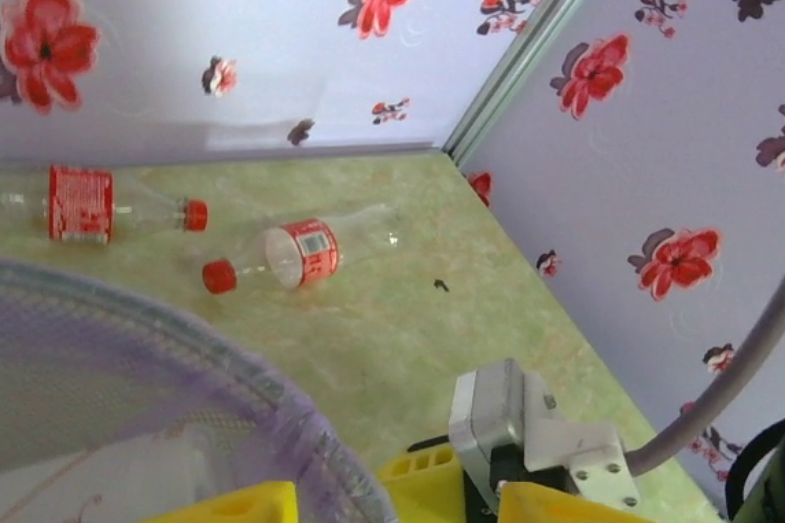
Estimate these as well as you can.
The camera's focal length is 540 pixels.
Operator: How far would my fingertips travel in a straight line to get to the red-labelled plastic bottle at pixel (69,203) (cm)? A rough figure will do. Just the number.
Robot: 44
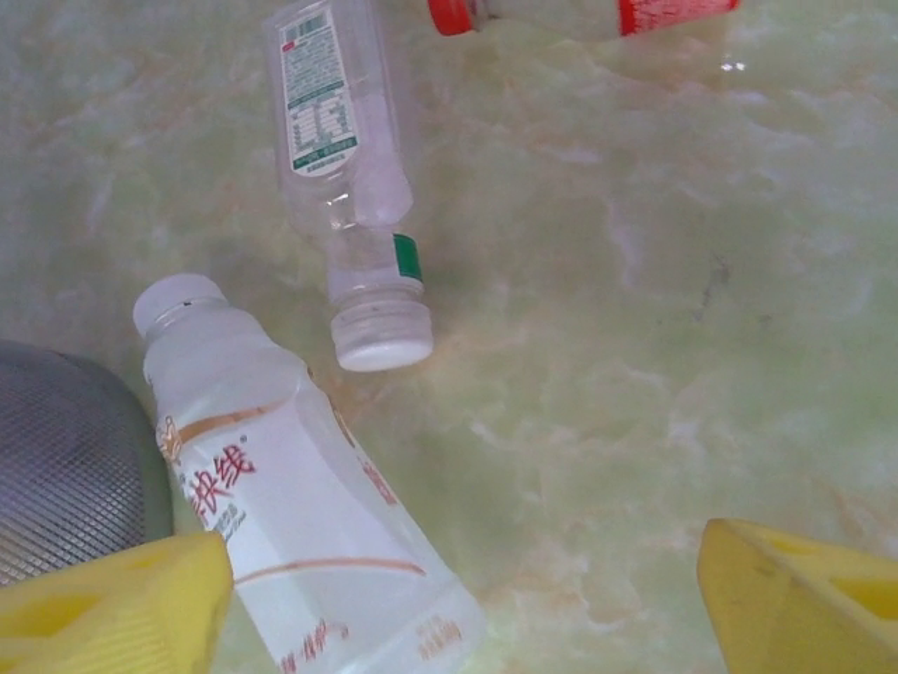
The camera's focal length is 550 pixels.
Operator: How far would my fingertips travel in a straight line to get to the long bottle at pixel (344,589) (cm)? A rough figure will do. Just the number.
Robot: 10
